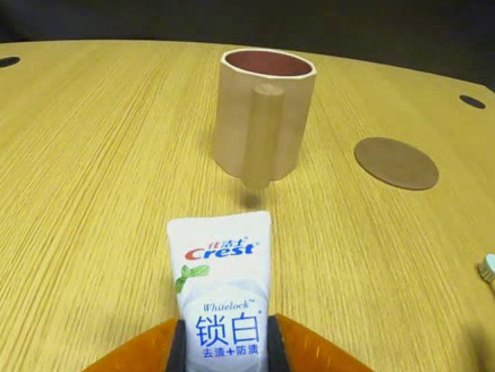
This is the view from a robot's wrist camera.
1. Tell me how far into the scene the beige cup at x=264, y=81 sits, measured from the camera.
Around 22.7 centimetres.
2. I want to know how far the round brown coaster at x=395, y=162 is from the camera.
Around 31.9 centimetres.
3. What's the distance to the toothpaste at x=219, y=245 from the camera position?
Around 13.6 centimetres.
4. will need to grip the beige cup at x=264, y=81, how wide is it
Around 6.6 centimetres.
